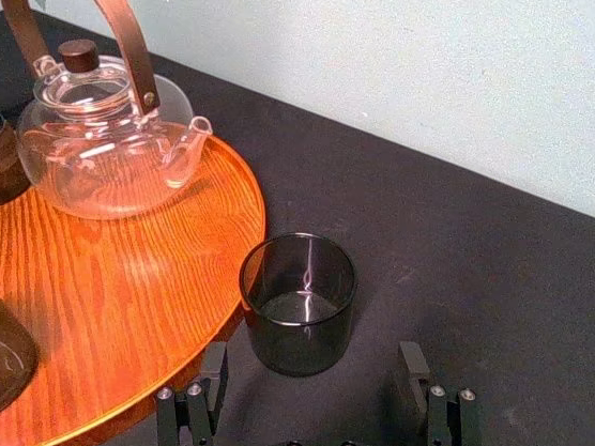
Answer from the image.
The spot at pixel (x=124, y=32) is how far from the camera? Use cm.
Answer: The z-distance from the camera to the spot at pixel (x=124, y=32) is 26.3 cm.
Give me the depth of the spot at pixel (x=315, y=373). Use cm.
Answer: The depth of the spot at pixel (x=315, y=373) is 24.8 cm.
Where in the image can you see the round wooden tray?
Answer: (x=115, y=319)
